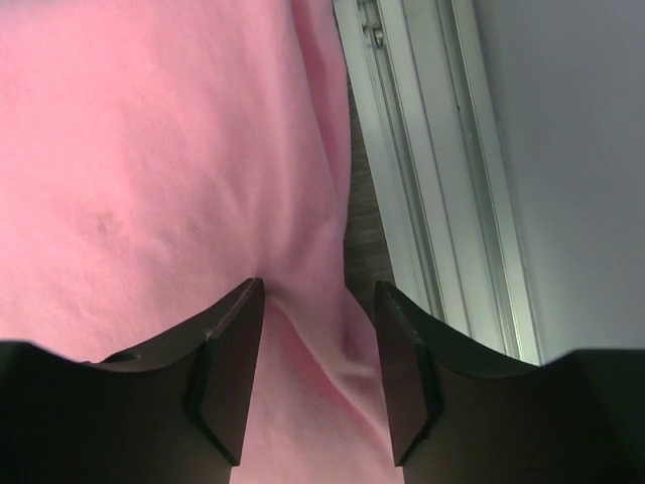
**Question:** Operator check: the pink cloth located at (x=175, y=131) left or right of TCP?
**Answer:** left

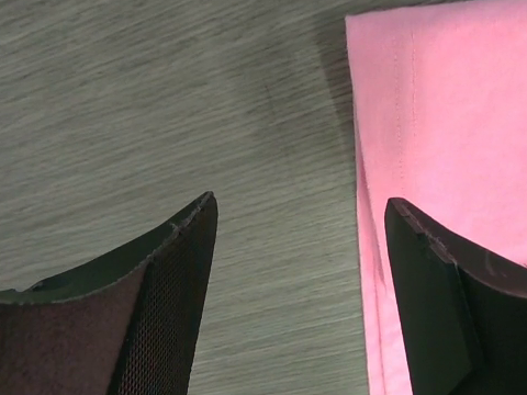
**Question:** Operator check: the pink cloth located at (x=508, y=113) left or right of TCP?
**Answer:** right

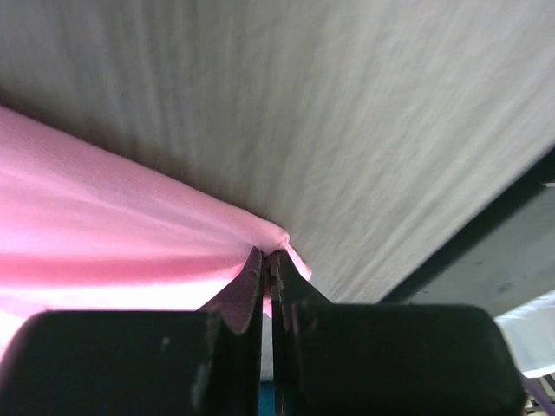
**Question:** Operator check: the magenta cloth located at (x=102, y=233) left or right of TCP?
**Answer:** left

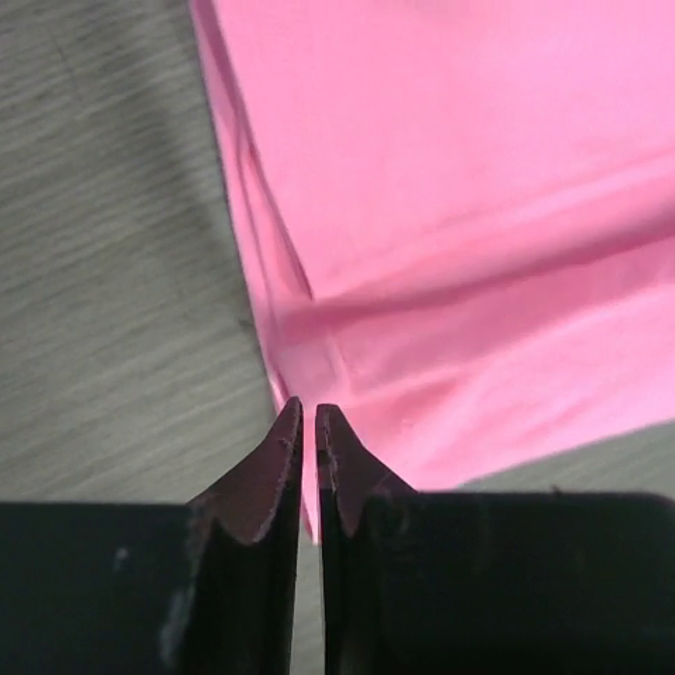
**Question:** Operator check: the pink cloth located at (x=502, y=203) left or right of TCP?
**Answer:** right

